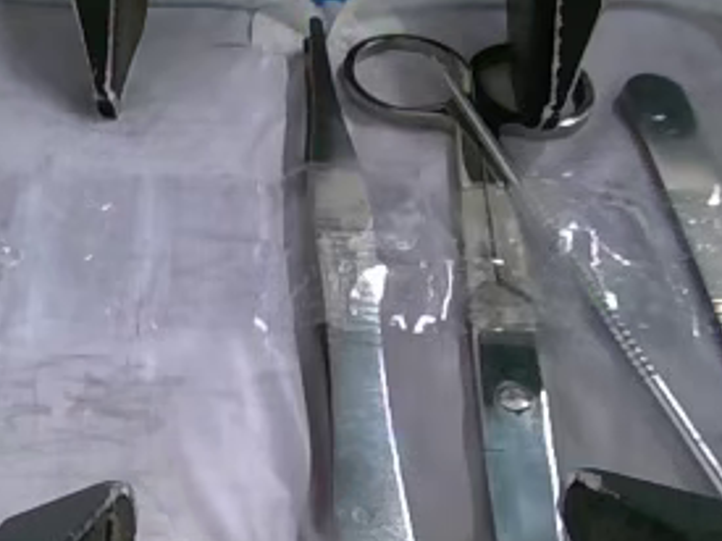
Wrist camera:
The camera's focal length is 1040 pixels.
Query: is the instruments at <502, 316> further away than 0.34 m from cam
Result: No.
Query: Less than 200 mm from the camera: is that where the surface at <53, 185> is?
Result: Yes.
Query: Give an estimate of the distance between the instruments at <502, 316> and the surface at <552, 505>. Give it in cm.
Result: Around 3.2 cm.
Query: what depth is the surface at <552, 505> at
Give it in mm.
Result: Around 130 mm.
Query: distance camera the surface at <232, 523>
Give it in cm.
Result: Around 12.5 cm.
